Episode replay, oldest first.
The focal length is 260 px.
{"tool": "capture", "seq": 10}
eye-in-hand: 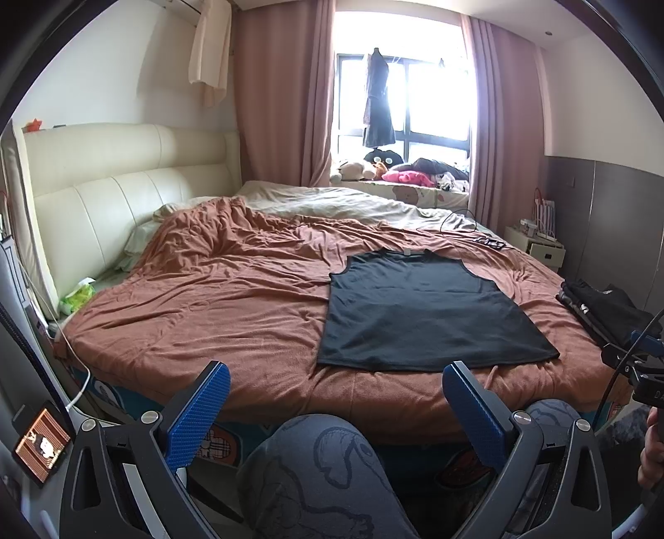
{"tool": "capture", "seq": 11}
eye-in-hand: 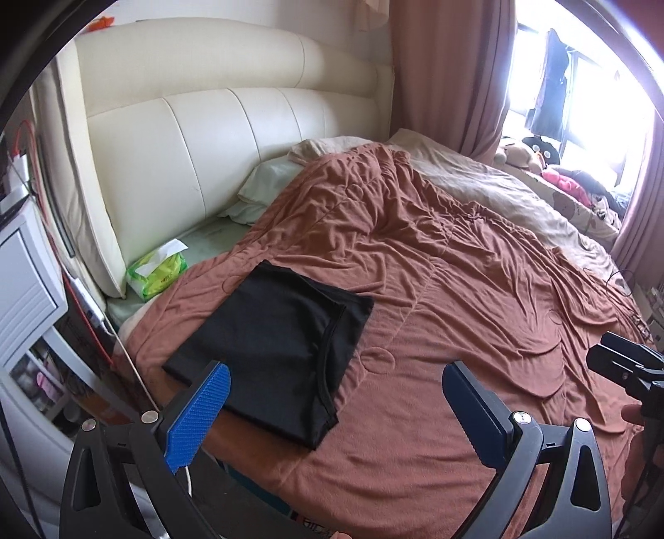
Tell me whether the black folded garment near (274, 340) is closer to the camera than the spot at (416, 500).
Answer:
No
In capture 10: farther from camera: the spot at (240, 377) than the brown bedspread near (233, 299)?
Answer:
No
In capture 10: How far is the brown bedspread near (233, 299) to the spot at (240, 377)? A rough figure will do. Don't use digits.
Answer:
Two hundred eighty-one millimetres
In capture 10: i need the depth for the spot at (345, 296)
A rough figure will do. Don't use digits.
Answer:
Six hundred five millimetres
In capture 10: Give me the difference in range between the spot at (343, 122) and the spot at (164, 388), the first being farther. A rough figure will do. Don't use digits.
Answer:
One thousand eight hundred fifty-two millimetres
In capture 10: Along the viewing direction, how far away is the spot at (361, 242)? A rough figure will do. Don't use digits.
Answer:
Nine hundred sixty-six millimetres
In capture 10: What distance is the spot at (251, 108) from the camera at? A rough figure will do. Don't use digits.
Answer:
One thousand five hundred sixty-two millimetres
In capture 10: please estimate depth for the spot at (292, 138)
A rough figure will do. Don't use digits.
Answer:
One thousand six hundred fifty-two millimetres
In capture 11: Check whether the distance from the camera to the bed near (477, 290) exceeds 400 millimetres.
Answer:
Yes
